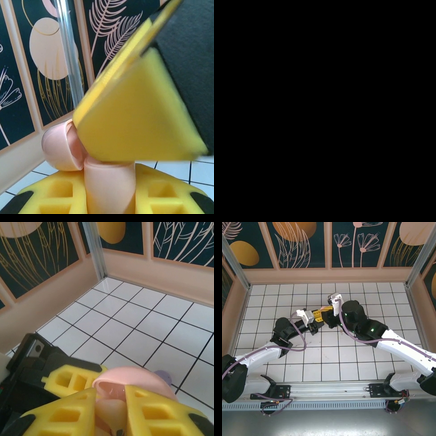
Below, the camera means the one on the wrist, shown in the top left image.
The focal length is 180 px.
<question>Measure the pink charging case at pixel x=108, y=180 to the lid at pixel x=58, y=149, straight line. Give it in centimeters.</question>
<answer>2.1 cm</answer>
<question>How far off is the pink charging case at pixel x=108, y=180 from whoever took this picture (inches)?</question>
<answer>2.3 in</answer>
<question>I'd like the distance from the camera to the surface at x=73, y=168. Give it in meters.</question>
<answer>0.068 m</answer>
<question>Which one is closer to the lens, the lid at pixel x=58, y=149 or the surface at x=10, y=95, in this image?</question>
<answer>The lid at pixel x=58, y=149</answer>
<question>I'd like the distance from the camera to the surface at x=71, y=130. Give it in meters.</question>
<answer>0.069 m</answer>
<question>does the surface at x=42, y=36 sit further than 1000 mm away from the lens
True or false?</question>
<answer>False</answer>
